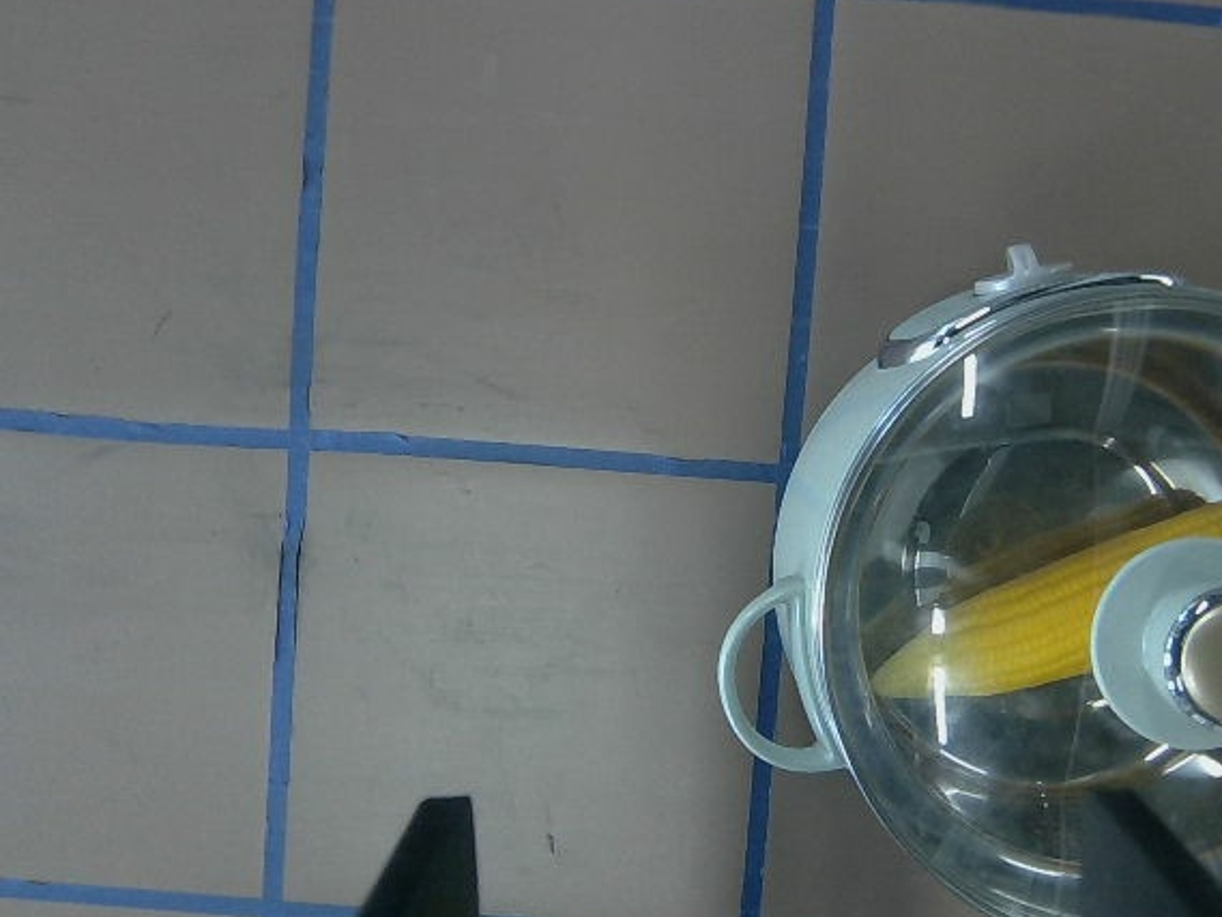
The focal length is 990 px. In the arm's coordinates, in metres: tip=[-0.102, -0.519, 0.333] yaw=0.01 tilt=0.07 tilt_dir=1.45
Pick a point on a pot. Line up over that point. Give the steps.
Pot: at (827, 520)
Going straight down, the gripper lands at: (713, 547)
Error right in the picture ≈ 0.038 m
Error up in the picture ≈ 0.026 m
Picture right, in the arm's axes = (cos(yaw), sin(yaw)) = (cos(0.01), sin(0.01)) = (1.000, 0.010)
Picture up, in the arm's axes = (-sin(yaw), cos(yaw)) = (-0.010, 1.000)
Move = error right × picture right + error up × picture up = 0.038 × (1.000, 0.010) + 0.026 × (-0.010, 1.000) = (0.038, 0.026) m
Goal = tip + move = (-0.102, -0.519) + (0.038, 0.026) = (-0.064, -0.493) m
Length of the move = √(0.038² + 0.026²) = 0.046 m
Already lined up (within 0.02 m)? 0.046 ≥ 0.02, so no
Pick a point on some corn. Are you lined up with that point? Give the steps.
Corn: at (1010, 619)
Going straight down, the gripper lands at: (713, 547)
Error right in the picture ≈ 0.120 m
Error up in the picture ≈ -0.021 m
Picture right, in the arm's axes = (cos(yaw), sin(yaw)) = (cos(0.01), sin(0.01)) = (1.000, 0.010)
Picture up, in the arm's axes = (-sin(yaw), cos(yaw)) = (-0.010, 1.000)
Move = error right × picture right + error up × picture up = 0.120 × (1.000, 0.010) + (-0.021) × (-0.010, 1.000) = (0.120, -0.020) m
Goal = tip + move = (-0.102, -0.519) + (0.120, -0.020) = (0.018, -0.539) m
Length of the move = √(0.120² + (-0.020)²) = 0.122 m
Lined up (within 0.02 m)? 0.122 ≥ 0.02, so no
